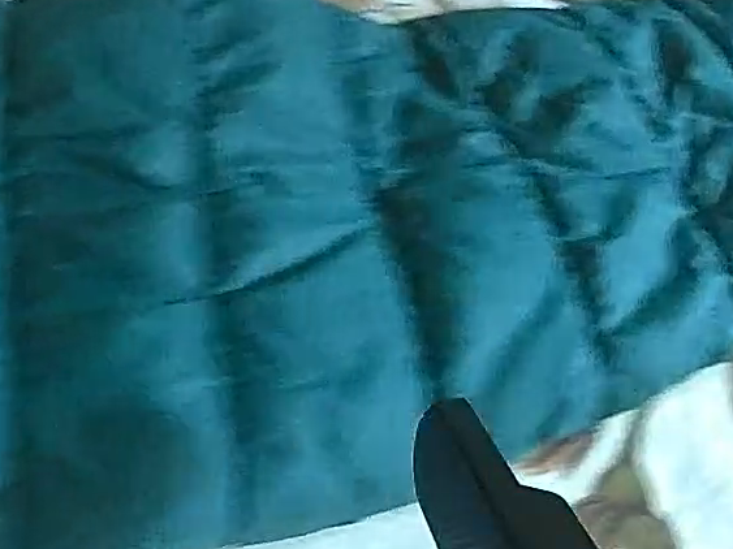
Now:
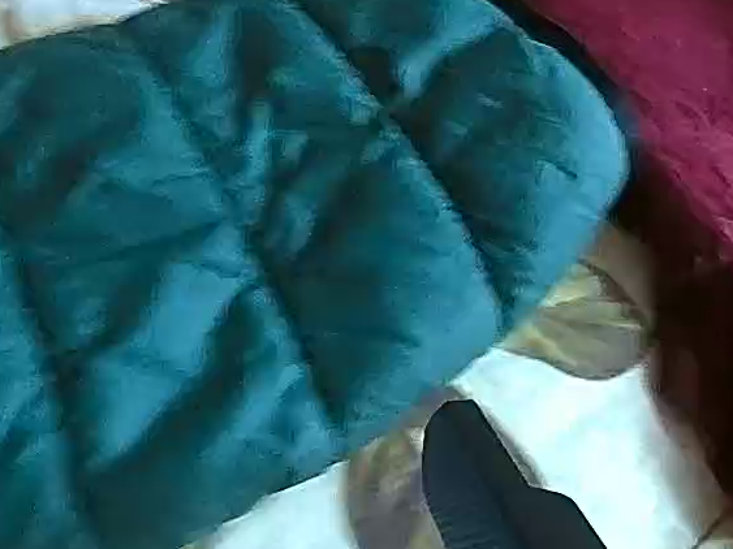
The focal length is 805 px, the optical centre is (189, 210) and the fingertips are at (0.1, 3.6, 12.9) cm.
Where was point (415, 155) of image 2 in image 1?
out of view
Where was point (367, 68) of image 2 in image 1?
out of view
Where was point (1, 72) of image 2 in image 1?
[487, 26]
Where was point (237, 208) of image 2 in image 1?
[671, 163]
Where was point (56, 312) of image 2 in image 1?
[565, 212]
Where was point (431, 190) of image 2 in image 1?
out of view
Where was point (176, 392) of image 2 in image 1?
[652, 280]
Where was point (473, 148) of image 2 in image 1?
out of view
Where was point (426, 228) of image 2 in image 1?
out of view
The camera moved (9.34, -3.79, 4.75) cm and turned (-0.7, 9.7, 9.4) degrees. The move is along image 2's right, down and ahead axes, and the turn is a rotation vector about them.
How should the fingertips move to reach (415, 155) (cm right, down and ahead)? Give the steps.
In image 1: out of view, so can't triangulate
Depth ≈ 18.3 cm
Right of the camera ≈ 5.3 cm
Down from the camera ≈ -1.3 cm
From the fingertips = (right, down, depth) - fingertips = (5.3, -1.3, 18.3) - (0.1, 3.6, 12.9) = (5.2, -4.9, 5.4) cm
Between the fingers? no
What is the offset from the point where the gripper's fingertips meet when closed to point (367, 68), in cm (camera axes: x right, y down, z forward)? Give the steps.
In image 1: out of view, so can't triangulate
Depth ≈ 19.9 cm
Right of the camera = (x - centre x) · depth / focal length = (367 - 189) · 19.9 / 805 = 4.4 cm
Down from the camera = (y - centre y) · depth / focal length = (68 - 210) · 19.9 / 805 = -3.5 cm
From the fingertips = (right, down, depth) - fingertips = (4.4, -3.5, 19.9) - (0.1, 3.6, 12.9) = (4.3, -7.1, 7.0) cm
Between the fingers? no
